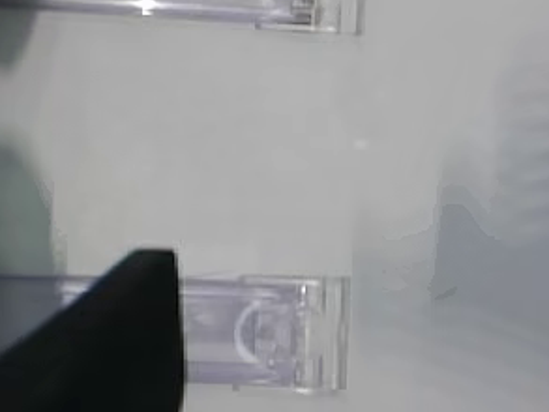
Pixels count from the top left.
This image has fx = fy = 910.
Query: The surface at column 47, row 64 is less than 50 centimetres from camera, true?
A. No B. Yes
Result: B
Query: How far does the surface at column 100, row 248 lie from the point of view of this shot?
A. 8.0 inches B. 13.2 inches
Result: B
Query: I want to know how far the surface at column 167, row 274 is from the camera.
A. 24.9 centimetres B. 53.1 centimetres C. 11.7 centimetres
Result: C
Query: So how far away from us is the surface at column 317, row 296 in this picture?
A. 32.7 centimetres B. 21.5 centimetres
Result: A
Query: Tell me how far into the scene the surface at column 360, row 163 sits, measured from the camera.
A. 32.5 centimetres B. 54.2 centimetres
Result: A
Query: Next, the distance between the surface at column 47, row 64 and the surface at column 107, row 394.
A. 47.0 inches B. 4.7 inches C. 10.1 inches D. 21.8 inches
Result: C
